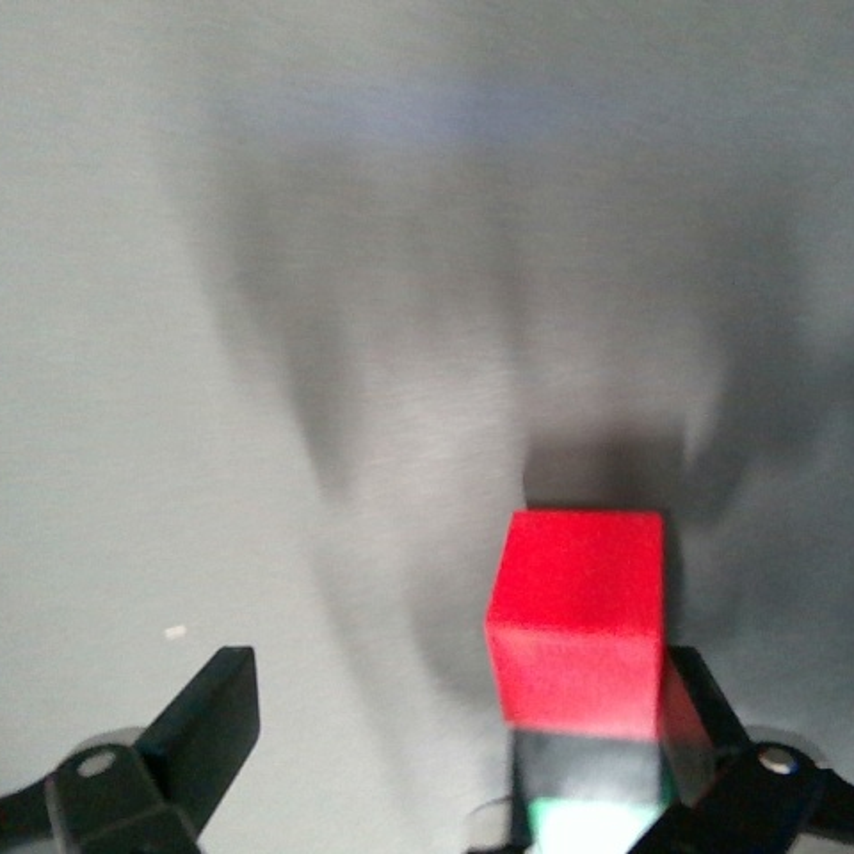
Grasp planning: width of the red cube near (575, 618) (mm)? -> Approximately 34 millimeters.
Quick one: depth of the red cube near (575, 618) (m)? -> Close to 0.133 meters.
